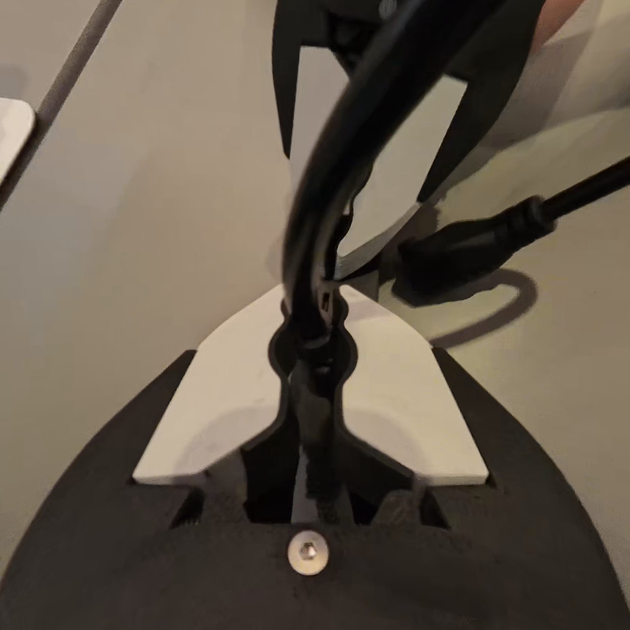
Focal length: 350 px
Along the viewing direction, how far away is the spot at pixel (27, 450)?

0.210 meters.

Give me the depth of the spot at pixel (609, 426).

0.160 meters.

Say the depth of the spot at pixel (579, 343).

0.171 meters.

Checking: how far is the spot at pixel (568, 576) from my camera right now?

0.051 meters.

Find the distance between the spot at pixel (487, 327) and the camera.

0.181 meters.

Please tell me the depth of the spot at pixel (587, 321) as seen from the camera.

0.173 meters.

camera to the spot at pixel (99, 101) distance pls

0.280 meters.

